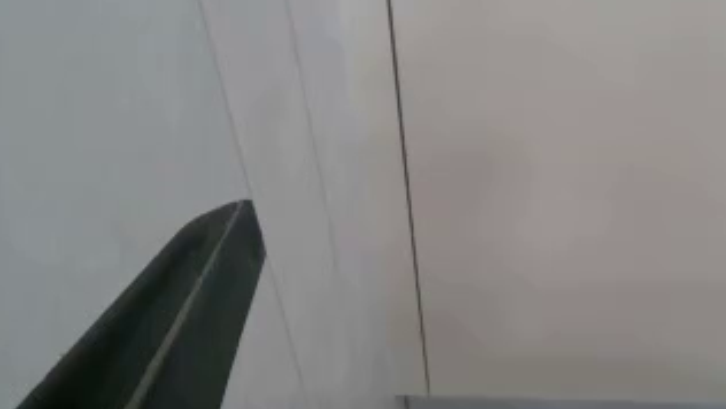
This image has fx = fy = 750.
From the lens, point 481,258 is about 637 mm away.
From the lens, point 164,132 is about 261 mm away.
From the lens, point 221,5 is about 309 mm away.
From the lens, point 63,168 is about 209 mm away.
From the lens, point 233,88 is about 318 mm away.
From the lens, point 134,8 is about 243 mm away.
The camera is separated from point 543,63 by 518 mm.
